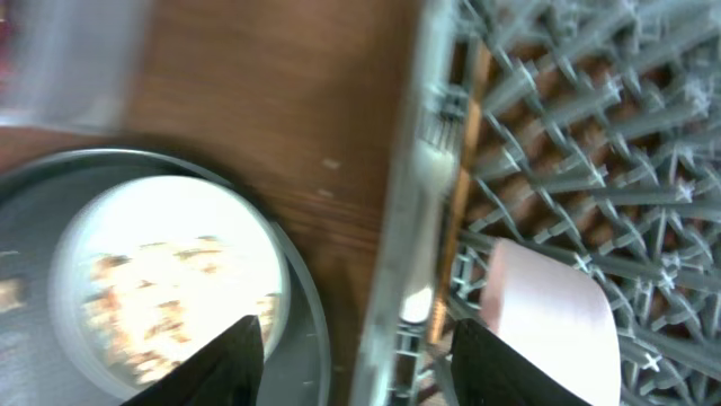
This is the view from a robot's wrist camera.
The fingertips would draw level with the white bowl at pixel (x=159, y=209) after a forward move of 209 mm.
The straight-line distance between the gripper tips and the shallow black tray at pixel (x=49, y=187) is 358 mm.
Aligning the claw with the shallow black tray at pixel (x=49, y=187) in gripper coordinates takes 275 mm to the left and 50 mm down.
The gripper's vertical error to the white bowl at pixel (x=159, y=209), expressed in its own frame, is 64 mm down.
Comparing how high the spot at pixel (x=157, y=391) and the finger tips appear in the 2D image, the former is lower.
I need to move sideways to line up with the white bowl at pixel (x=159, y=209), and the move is 172 mm to the left.
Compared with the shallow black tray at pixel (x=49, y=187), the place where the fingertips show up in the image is lower.
